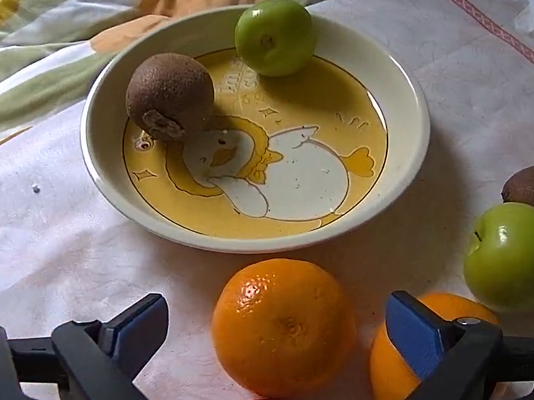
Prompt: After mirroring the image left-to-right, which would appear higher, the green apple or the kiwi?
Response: the green apple

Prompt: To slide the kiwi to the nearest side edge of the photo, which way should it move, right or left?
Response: left

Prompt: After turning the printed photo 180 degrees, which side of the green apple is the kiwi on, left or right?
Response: right

